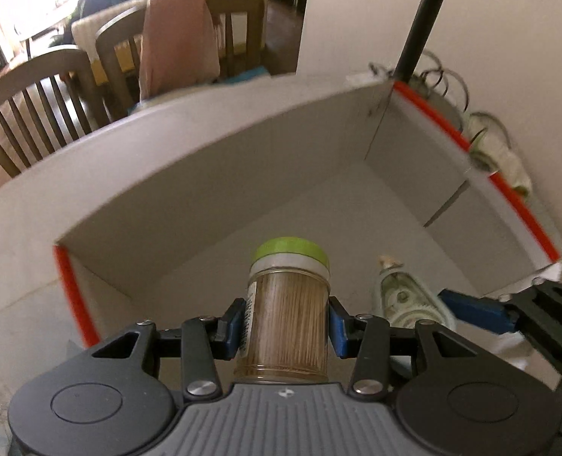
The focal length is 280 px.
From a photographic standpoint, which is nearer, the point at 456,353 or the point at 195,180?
the point at 456,353

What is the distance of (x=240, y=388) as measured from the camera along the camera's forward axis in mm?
59

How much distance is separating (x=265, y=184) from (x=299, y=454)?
0.602 feet

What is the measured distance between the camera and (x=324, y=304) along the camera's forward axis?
0.13m

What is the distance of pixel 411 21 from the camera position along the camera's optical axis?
42.3 cm

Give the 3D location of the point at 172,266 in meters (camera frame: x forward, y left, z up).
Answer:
(0.210, 0.086, -0.030)

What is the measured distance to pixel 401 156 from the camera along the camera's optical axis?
0.774 ft

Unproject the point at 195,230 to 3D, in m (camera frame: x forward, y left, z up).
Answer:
(0.197, 0.061, -0.001)

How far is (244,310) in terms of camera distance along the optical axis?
0.423 feet

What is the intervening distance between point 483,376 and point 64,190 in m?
0.37

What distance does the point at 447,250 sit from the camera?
239mm

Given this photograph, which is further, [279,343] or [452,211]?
[452,211]

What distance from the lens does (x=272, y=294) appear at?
0.411 ft

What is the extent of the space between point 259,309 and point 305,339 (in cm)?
2.5

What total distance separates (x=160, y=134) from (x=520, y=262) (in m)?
0.37

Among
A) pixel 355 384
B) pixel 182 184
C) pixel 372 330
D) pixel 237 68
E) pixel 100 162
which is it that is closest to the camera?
pixel 355 384

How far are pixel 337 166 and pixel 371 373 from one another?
0.709 ft

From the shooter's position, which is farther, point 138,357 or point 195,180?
point 195,180

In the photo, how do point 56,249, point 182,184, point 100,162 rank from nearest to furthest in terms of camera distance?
point 56,249, point 182,184, point 100,162

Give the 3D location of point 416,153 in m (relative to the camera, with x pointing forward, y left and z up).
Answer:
(0.220, -0.117, 0.065)

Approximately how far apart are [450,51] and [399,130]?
0.37m

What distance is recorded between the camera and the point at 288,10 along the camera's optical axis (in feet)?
7.17

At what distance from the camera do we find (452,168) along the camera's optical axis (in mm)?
193
